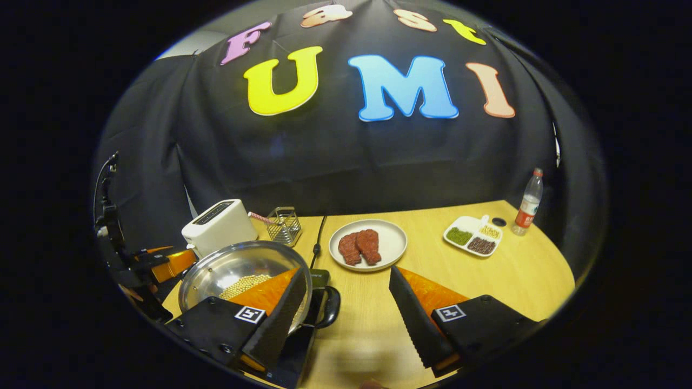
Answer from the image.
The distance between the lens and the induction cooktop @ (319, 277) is 29 cm.
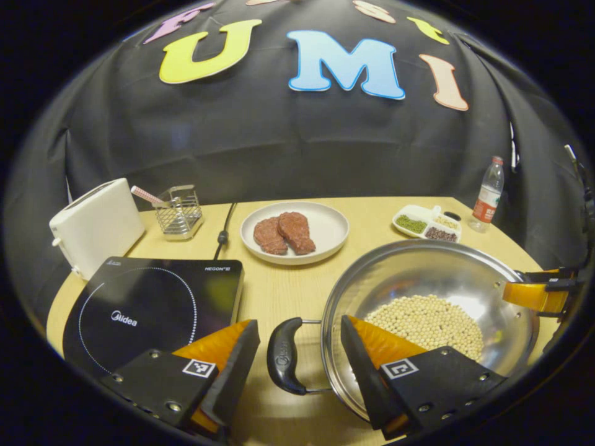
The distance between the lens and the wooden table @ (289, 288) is 28 cm.
